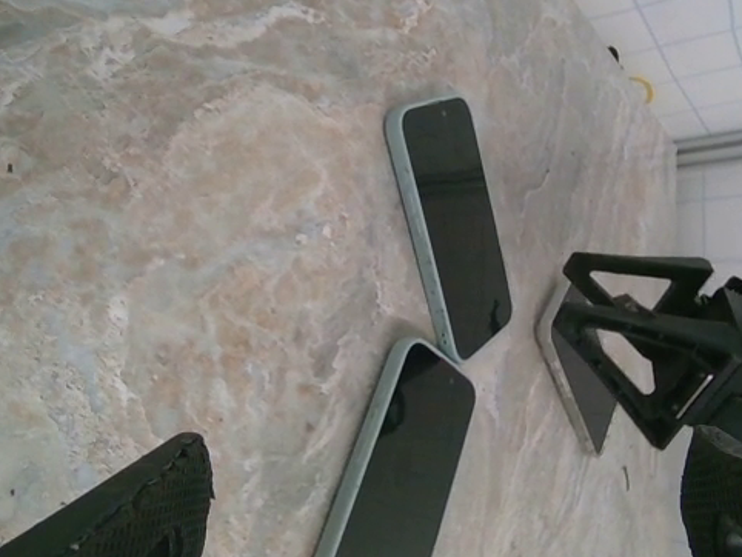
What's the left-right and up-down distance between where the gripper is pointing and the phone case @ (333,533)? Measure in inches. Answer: left by 1.9 / down by 6.2
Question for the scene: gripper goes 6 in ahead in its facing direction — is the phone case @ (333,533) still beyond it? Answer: no
